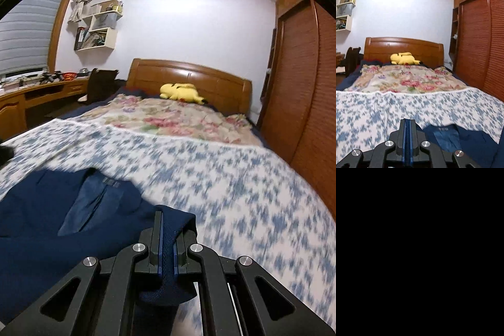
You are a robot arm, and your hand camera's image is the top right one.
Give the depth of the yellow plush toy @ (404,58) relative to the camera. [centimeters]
The depth is 152.9 centimeters.
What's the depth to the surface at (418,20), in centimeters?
The depth is 162.6 centimeters.
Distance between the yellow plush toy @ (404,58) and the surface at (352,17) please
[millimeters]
~1218 millimeters
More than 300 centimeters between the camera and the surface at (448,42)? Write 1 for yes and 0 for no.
0
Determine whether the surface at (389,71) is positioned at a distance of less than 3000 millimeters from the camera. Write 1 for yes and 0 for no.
1
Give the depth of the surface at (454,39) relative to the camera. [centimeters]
171.4 centimeters.
